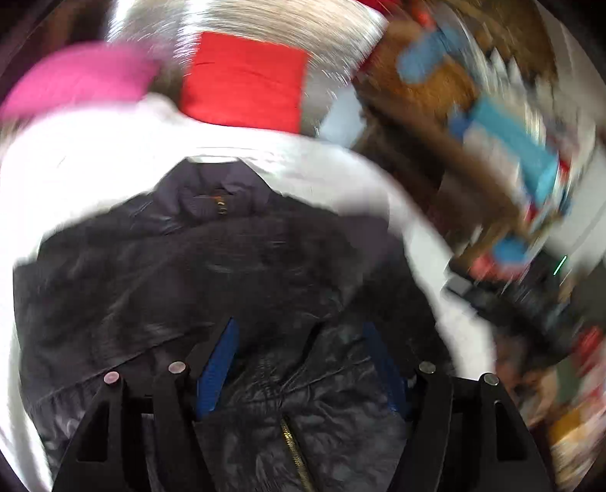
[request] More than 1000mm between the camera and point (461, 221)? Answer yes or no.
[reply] No
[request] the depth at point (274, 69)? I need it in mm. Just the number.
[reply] 628
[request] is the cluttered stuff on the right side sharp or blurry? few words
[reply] Blurry, out of focus
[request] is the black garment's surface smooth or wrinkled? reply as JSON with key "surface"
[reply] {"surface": "wrinkled"}
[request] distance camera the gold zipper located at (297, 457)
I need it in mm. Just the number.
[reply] 138
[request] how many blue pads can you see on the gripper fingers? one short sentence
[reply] There are two blue pads on the gripper fingers.
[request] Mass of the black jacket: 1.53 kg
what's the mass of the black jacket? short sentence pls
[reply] The black jacket's mass is 1.53 kg.
